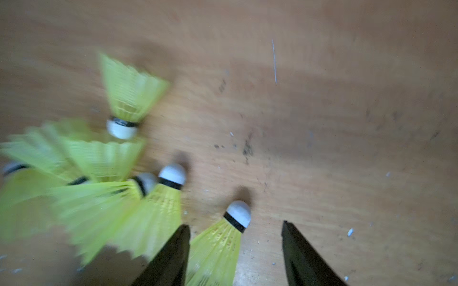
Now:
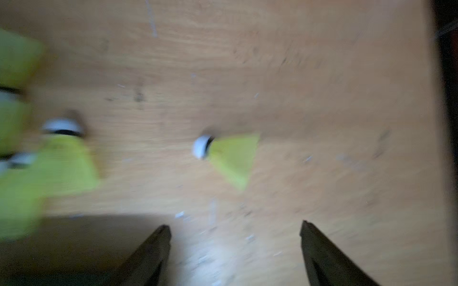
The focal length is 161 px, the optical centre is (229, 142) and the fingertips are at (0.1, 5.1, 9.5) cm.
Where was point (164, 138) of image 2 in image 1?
[266, 202]
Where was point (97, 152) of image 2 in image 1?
[195, 202]
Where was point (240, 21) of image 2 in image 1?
[381, 76]
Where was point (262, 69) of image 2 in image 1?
[401, 141]
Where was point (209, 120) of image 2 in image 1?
[322, 193]
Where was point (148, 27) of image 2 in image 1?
[269, 72]
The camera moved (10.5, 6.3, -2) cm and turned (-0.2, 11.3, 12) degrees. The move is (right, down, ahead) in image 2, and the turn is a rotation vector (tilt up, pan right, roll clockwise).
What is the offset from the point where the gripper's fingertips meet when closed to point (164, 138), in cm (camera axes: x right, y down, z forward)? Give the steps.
Match in image 1: (266, 202)
Lens distortion: small
Without the rotation = (266, 202) rotated by (0.2, -11.3, -12) degrees = (245, 194)
Parallax in x = 245 - 164 = 81 px
Pixels from centre = 245 - 229 = 16 px
Depth = (focal length · move right - pixels from centre · move ahead) / parallax = (161 · 10.5 - 16 · (-2)) / 81 = (1690.5 - (-32)) / 81 = 1722.5 / 81 = 21.3 cm
Right of the camera = (x - centre x) · depth / focal length = (164 - 229) · 21.3 / 161 = -8.6 cm
Down from the camera = (y - centre y) · depth / focal length = (138 - 142) · 21.3 / 161 = -0.5 cm
Offset = (right, down, depth) - fingertips = (-8.6, -0.5, 21.3) - (0.1, 5.1, 9.5) = (-8.7, -5.6, 11.8) cm
Between the fingers? no
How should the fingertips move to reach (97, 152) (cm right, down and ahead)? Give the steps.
Match in image 1: (195, 202)
Lens distortion: small
Without the rotation = (195, 202) rotated by (0.2, -11.3, -12) degrees = (175, 214)
Parallax in x = 175 - 97 = 78 px
Pixels from centre = 175 - 229 = -54 px
Depth = (focal length · move right - pixels from centre · move ahead) / parallax = (161 · 10.5 - (-54) · (-2)) / 78 = (1690.5 - 108) / 78 = 1582.5 / 78 = 20.3 cm
Right of the camera = (x - centre x) · depth / focal length = (97 - 229) · 20.3 / 161 = -16.6 cm
Down from the camera = (y - centre y) · depth / focal length = (152 - 142) · 20.3 / 161 = 1.3 cm
Offset = (right, down, depth) - fingertips = (-16.6, 1.3, 20.3) - (0.1, 5.1, 9.5) = (-16.7, -3.8, 10.8) cm
Between the fingers? no
